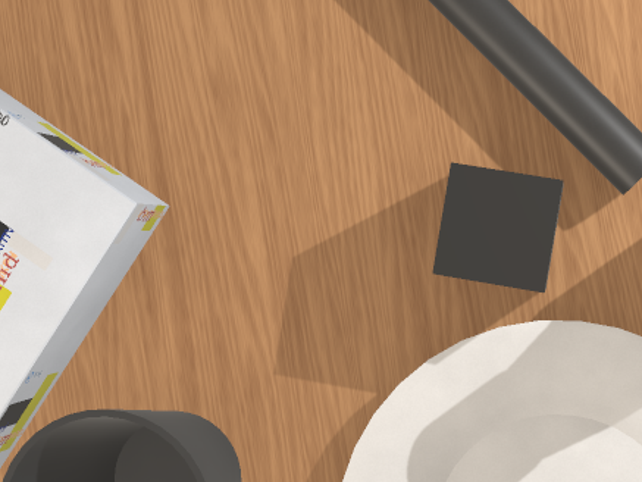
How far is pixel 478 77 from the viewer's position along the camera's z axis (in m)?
0.536

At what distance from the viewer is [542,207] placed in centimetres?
48.4

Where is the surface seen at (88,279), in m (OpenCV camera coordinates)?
(-0.101, 0.017, 0.529)

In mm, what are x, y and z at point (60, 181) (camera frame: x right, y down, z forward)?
(-114, -26, 530)

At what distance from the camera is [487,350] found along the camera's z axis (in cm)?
52.2

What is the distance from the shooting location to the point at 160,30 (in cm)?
56.7

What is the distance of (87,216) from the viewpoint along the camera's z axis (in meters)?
0.527

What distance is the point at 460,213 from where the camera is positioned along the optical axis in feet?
1.611

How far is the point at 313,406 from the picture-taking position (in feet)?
1.812

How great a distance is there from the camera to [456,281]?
1.767ft

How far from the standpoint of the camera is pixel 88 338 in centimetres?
57.5
